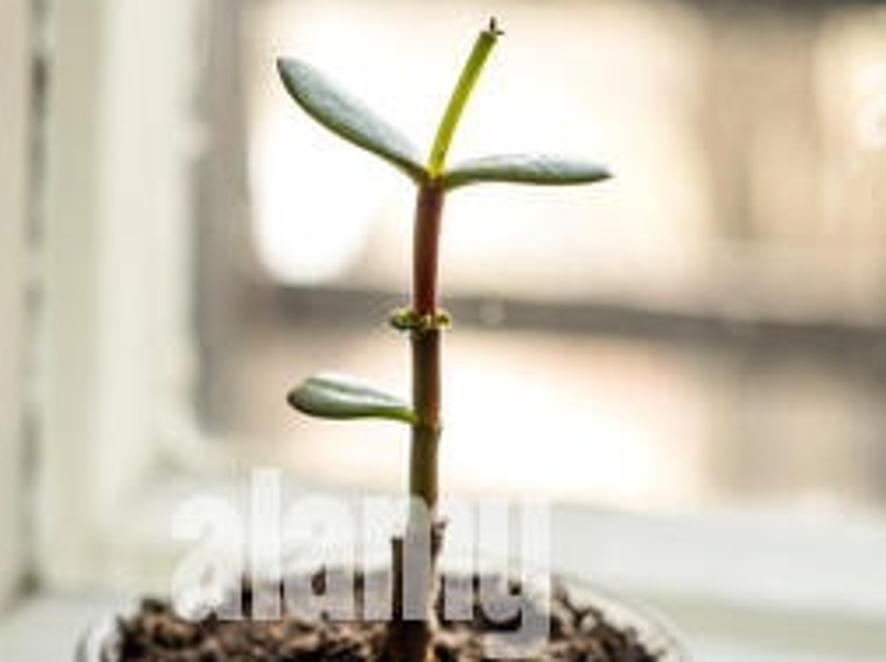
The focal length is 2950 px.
Judging by the image, how wide do you think the small succulent plant at pixel [425, 295] is? Reply in plain English.
I'd put it at 0.051 metres.
Which is the bigger of the two objects in reality, the leaf pair at top at pixel [407, 155] or the small succulent plant at pixel [425, 295]? Reply in plain English.
The small succulent plant wins.
What's the span of the plant stem at pixel [428, 380] along its longest direction? Reply in plain English.
It's 0.095 metres long.
Find the distance between the plant stem at pixel [428, 380] and the camera. Reply in plain English.
Its depth is about 0.419 metres.
